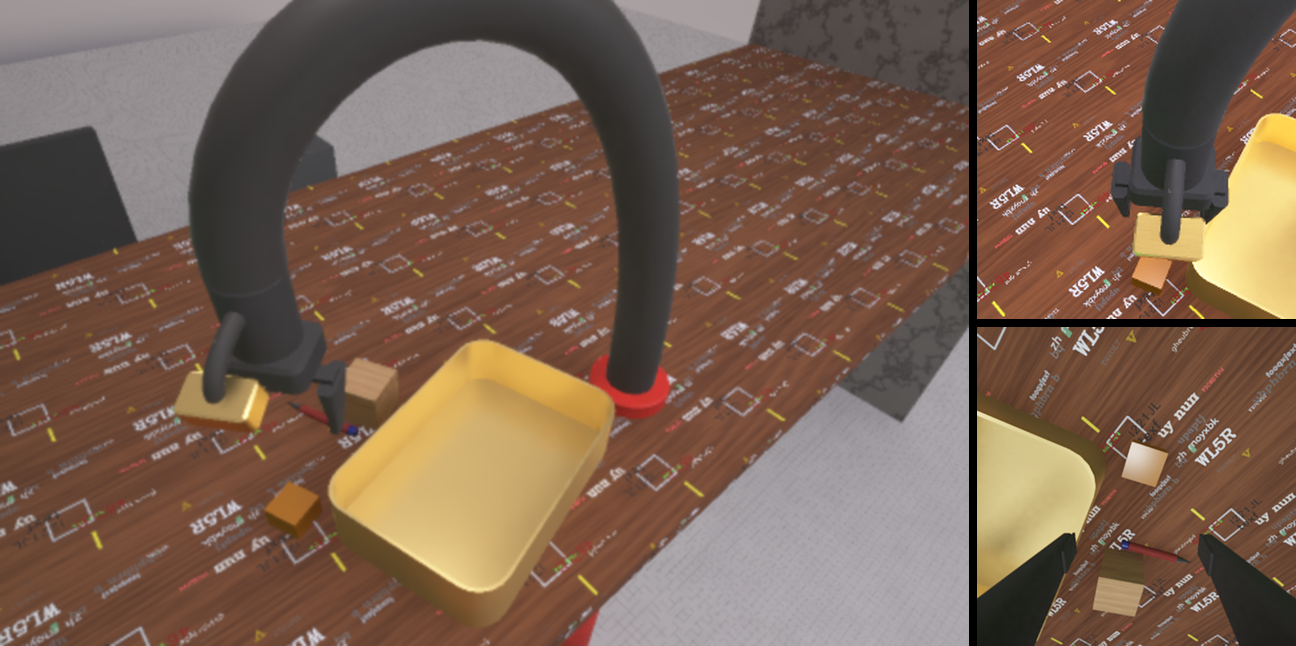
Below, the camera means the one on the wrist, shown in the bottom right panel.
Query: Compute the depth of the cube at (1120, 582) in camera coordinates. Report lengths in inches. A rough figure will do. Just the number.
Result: 8
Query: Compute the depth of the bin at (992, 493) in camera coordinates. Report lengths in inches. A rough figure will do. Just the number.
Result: 9
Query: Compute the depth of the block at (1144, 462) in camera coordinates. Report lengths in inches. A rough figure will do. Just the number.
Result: 7
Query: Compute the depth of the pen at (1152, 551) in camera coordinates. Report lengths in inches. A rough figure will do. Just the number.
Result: 9
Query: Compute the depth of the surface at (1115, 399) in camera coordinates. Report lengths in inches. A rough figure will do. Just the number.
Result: 7
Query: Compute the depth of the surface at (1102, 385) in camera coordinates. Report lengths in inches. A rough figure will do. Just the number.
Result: 7
